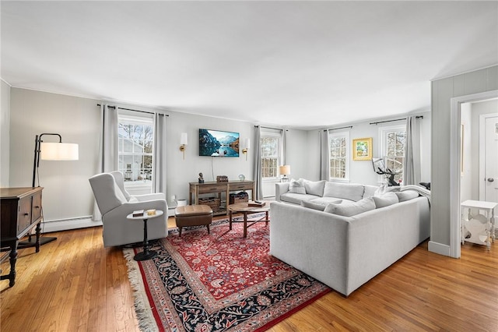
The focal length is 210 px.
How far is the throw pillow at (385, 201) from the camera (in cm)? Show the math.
Edges: (374, 202), (397, 196)
True size ~ 29.6 cm
Size in pixels = sqrt((397 - 374)**2 + (202 - 196)**2) = 24 px
Distance from the camera = focal length * true size / size in pixels = 210 * 29.6 / 24 = 259.0 cm
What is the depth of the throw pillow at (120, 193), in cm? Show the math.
Edges: (114, 184), (127, 202)
True size ~ 32.9 cm
Size in pixels = sqrt((127 - 114)**2 + (202 - 184)**2) = 22 px
Distance from the camera = focal length * true size / size in pixels = 210 * 32.9 / 22 = 314.0 cm
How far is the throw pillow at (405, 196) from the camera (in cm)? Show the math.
Edges: (397, 197), (418, 193)
True size ~ 30.6 cm
Size in pixels = sqrt((418 - 397)**2 + (197 - 193)**2) = 21 px
Distance from the camera = focal length * true size / size in pixels = 210 * 30.6 / 21 = 306.0 cm
